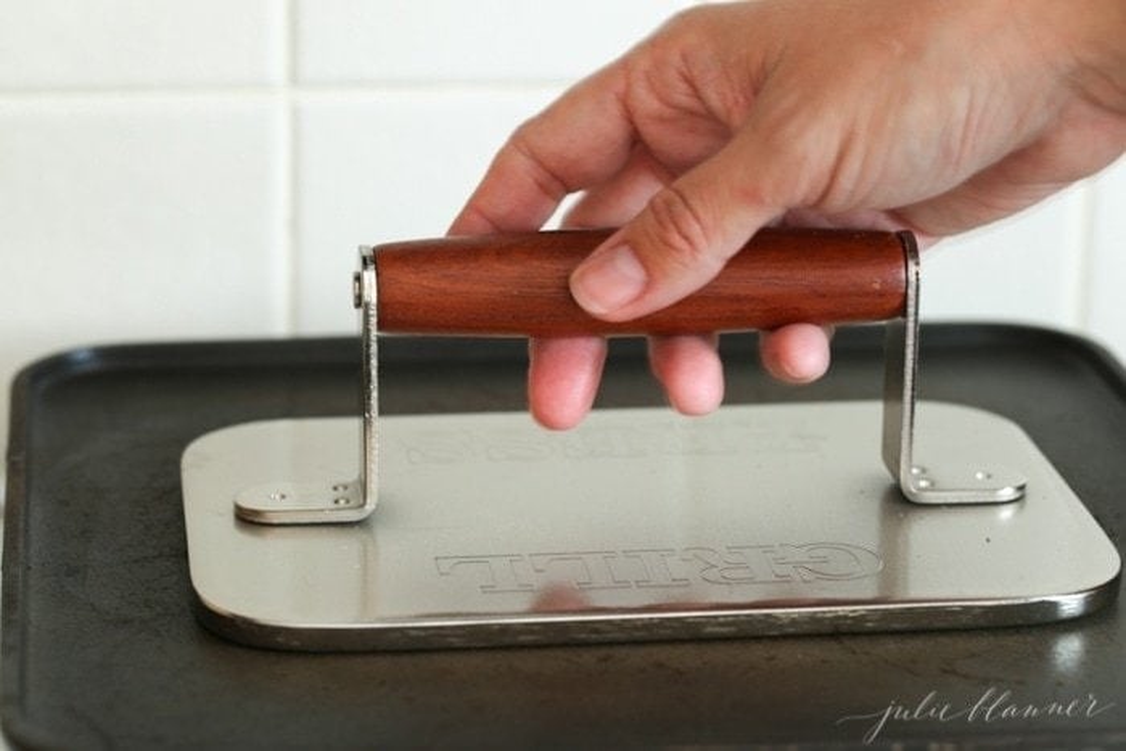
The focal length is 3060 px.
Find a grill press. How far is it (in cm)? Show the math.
Location: (632, 481)
Opposite edges: (189, 494), (1064, 481)
Size in the image = sqrt((1064 - 189)^2 + (494 - 481)^2) = 875 px
True size ≈ 20.3 cm
Distance = focal length * true size / size in the image = 3060 * 20.3 / 875 = 71.0 cm
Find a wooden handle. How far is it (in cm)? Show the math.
Location: (549, 303)
Opposite edges: (380, 288), (906, 279)
Size in the image = sqrt((906 - 380)^2 + (288 - 279)^2) = 526 px
True size ≈ 12.1 cm
Distance = focal length * true size / size in the image = 3060 * 12.1 / 526 = 70.4 cm
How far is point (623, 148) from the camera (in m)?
0.77
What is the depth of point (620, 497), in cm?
73.1
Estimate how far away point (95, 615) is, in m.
0.68
